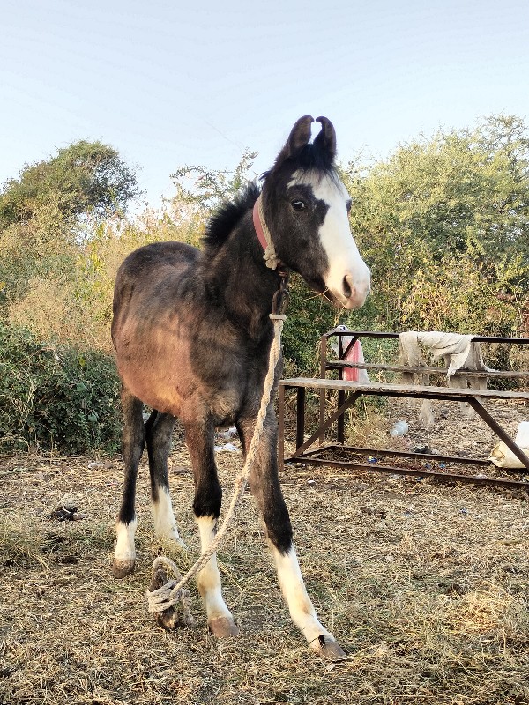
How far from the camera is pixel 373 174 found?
59.0ft

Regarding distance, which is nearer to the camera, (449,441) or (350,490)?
(350,490)

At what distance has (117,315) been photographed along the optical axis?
3.86 metres

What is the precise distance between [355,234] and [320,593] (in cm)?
652

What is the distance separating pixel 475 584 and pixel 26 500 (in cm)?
323

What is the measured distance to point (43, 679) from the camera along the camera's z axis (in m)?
2.26

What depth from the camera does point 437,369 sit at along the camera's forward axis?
5.95m

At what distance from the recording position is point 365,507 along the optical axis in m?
4.67

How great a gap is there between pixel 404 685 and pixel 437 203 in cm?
1500

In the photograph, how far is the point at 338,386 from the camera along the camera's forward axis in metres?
5.76

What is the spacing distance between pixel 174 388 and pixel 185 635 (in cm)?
105

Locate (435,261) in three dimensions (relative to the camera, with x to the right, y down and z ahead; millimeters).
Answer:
(2861, -1530, 10742)

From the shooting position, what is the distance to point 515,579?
3.22 metres

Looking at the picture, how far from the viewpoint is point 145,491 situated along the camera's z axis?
16.5 ft

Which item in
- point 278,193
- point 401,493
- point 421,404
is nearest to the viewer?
point 278,193

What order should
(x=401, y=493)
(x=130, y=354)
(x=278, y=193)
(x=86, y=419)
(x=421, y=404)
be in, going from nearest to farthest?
(x=278, y=193)
(x=130, y=354)
(x=401, y=493)
(x=86, y=419)
(x=421, y=404)

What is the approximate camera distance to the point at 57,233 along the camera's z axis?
13.5 m

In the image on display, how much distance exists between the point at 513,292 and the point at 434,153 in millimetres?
7805

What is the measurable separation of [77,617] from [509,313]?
8595 millimetres

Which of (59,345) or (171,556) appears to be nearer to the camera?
(171,556)

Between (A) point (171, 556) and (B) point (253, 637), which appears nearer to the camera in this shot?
(B) point (253, 637)

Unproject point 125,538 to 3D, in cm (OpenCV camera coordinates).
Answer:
(-74, 99, 340)

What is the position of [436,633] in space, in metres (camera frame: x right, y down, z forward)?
(0.68, 1.11, 2.54)
